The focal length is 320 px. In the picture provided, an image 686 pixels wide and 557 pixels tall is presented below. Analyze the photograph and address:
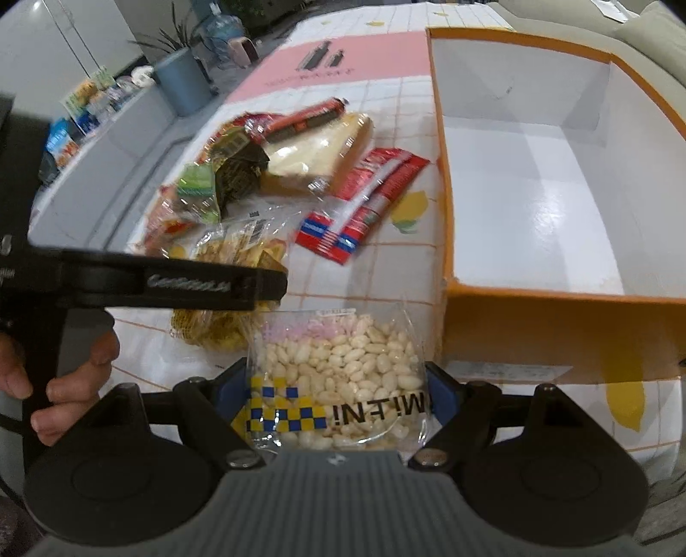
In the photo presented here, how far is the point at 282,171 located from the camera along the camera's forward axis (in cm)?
27.5

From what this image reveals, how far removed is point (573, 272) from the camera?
0.194m

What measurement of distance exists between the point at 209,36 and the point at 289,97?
2.473 m

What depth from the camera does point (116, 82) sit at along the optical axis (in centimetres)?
122.8

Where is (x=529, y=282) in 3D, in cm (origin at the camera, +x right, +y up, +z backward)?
(13.5, 0.4, -20.0)

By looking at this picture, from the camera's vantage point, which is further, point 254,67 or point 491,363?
point 254,67

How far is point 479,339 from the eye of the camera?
115mm

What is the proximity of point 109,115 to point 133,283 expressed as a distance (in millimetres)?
1841

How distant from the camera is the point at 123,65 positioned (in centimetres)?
126.6

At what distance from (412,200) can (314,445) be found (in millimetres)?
215

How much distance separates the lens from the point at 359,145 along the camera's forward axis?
0.293 m

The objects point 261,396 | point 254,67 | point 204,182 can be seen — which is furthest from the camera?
point 254,67

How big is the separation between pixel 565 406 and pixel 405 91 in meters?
0.412

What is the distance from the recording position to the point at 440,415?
0.104 meters

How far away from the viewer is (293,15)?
8.421ft

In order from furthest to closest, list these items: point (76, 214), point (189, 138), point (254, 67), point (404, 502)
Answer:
point (254, 67) > point (189, 138) > point (76, 214) > point (404, 502)

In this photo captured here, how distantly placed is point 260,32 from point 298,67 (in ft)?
8.931

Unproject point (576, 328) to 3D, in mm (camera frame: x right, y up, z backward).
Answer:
(85, -15, -93)

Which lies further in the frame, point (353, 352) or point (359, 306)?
point (359, 306)

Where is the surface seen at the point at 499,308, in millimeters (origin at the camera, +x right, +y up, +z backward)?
(50, -6, -91)

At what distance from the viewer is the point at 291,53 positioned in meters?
0.556

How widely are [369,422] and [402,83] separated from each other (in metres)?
0.432

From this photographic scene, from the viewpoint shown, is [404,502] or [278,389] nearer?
[404,502]
